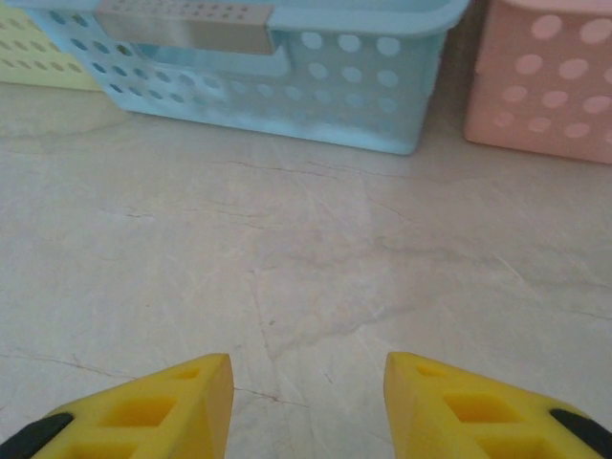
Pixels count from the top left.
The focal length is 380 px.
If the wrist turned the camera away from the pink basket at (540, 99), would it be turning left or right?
Left.
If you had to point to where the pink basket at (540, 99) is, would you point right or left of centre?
Right.
